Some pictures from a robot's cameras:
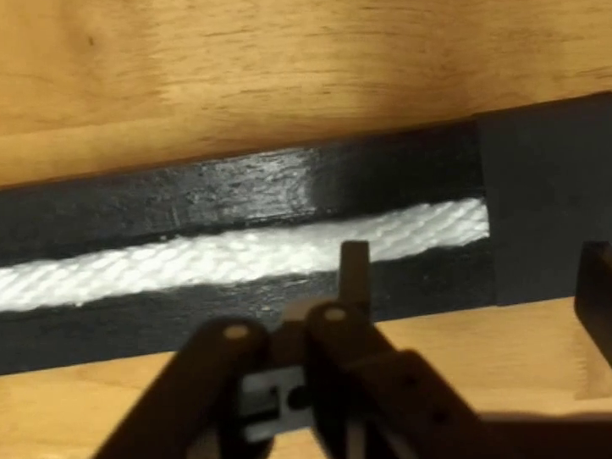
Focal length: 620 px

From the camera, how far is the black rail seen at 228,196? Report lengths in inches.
8.6 in.

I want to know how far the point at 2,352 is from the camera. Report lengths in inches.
9.5 in.

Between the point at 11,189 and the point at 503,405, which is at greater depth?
The point at 503,405.

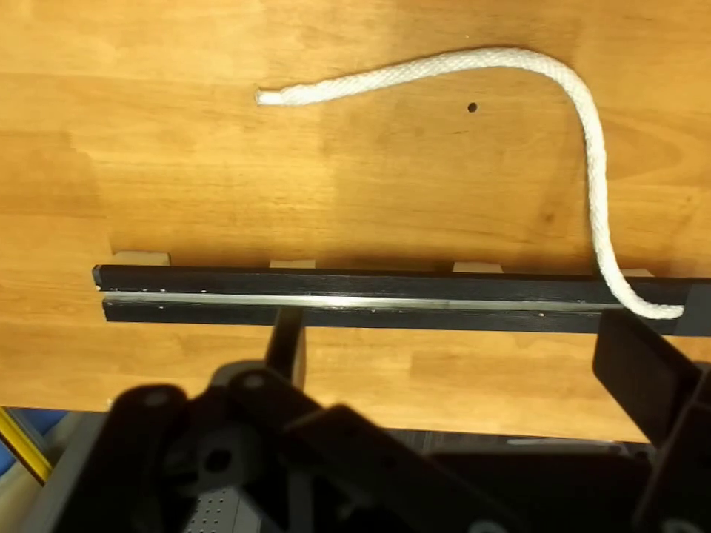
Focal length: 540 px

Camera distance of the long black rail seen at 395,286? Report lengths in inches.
22.4 in.

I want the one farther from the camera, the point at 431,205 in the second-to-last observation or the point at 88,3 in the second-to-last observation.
The point at 88,3 in the second-to-last observation.

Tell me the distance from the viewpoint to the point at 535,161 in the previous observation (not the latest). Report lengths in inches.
8.0 in.

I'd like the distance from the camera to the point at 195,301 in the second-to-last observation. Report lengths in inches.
9.1 in.

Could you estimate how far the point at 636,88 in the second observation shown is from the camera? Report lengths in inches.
20.3 in.

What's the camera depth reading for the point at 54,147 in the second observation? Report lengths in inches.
22.1 in.

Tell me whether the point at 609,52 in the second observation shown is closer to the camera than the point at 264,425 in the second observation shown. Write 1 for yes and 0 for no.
0

